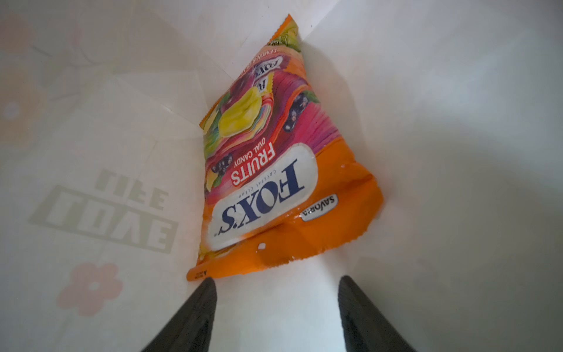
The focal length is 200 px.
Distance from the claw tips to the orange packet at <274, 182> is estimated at 5.3 cm.
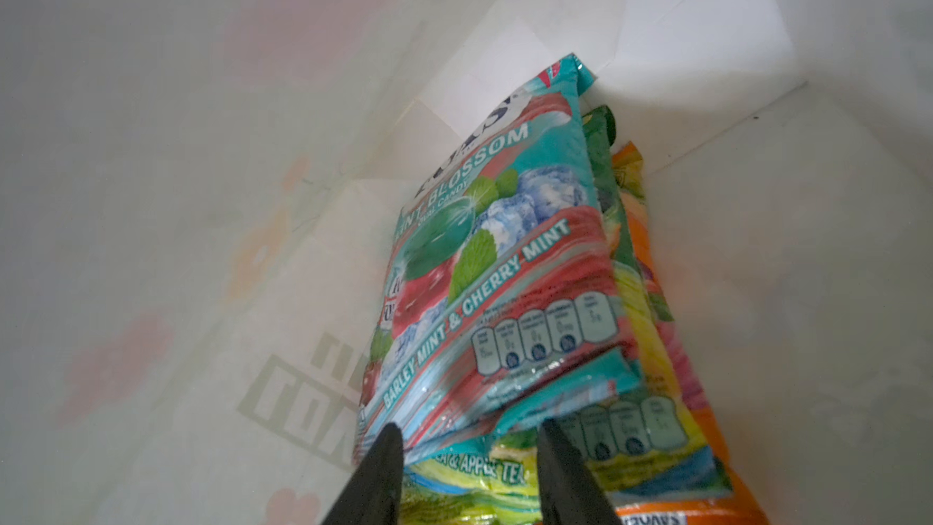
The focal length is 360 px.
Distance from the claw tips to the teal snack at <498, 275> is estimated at 4.6 cm.
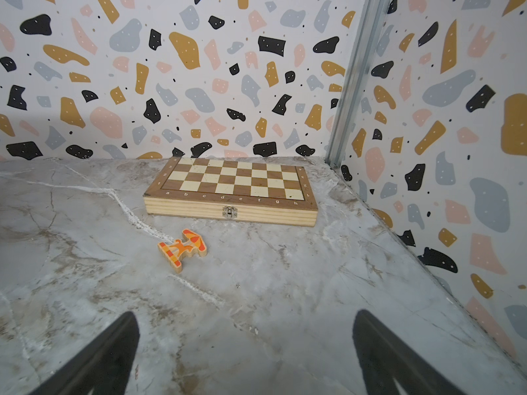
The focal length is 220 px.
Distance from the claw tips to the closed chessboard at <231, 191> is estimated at 23.3 cm.
